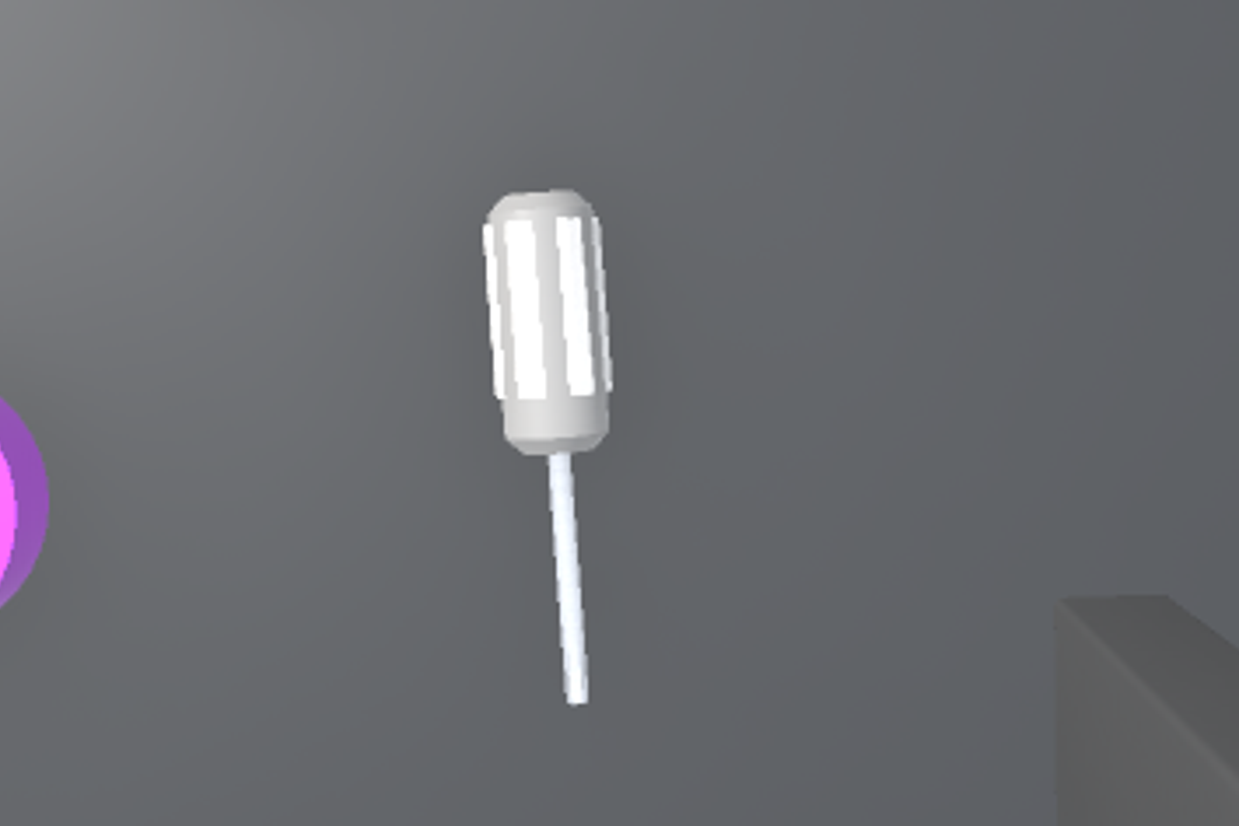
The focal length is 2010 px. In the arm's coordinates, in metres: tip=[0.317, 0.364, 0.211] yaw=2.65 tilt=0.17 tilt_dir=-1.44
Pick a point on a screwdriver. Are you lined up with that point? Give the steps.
Screwdriver: pixel (551, 362)
Where the gripper would land: (600, 454)
Offset right in the image ~ -0.007 m
Offset up in the image ~ 0.018 m
Image right, in the arm's axes = (cos(yaw), sin(yaw)) = (cos(2.65), sin(2.65)) = (-0.882, 0.472)
Image up, in the arm's axes = (-sin(yaw), cos(yaw)) = (-0.472, -0.882)
Move = offset right * image right + offset up * image up = -0.007 * (-0.882, 0.472) + 0.018 * (-0.472, -0.882) = (-0.002, -0.019) m
Goal = tip + move = (0.317, 0.364) + (-0.002, -0.019) = (0.315, 0.345) m
Length of the move = sqrt((-0.002)**2 + (-0.019)**2) = 0.019 m
Lined up (within 0.02 m)? 0.019 < 0.02, so yes
